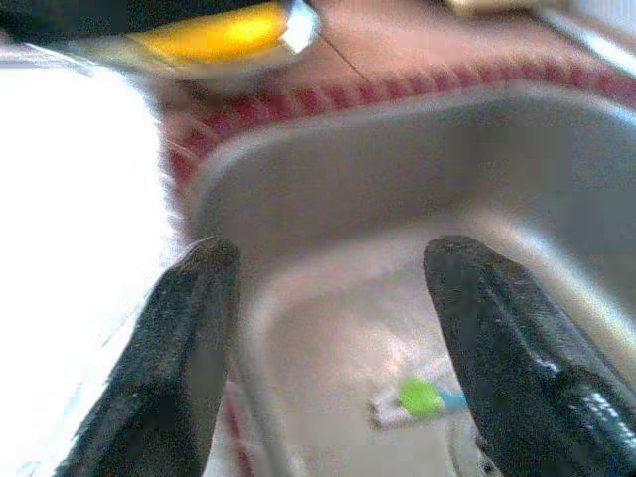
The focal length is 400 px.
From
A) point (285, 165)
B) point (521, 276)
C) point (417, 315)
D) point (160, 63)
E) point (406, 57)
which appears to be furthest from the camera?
point (417, 315)

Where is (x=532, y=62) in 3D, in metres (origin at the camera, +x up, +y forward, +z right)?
(0.127, 0.294, 0.163)

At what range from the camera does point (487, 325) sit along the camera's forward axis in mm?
69

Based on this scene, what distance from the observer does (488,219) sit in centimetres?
36.8

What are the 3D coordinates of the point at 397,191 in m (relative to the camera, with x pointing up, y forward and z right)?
(0.032, 0.319, 0.065)

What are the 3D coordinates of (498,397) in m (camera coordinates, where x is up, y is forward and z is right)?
(-0.029, 0.066, 0.031)

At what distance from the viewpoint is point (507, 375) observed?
0.208 feet

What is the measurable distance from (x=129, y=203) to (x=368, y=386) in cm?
22.5

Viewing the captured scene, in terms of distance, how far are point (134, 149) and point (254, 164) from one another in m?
0.089

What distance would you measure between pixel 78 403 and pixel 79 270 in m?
0.074

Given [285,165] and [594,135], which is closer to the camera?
[285,165]

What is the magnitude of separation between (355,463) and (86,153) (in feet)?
0.812

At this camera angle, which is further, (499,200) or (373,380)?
(499,200)

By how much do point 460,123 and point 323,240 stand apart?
0.138 m

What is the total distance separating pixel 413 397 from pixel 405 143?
0.185 meters

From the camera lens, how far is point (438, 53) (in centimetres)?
29.1

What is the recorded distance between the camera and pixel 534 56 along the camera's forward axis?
30.0cm

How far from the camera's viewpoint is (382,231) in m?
0.347

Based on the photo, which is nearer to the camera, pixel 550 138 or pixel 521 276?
pixel 521 276

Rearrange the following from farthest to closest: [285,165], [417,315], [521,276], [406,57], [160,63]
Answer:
[417,315]
[406,57]
[285,165]
[160,63]
[521,276]

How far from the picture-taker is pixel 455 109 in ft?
0.922

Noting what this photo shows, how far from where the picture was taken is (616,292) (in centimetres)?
31.1

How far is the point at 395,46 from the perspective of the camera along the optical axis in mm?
292
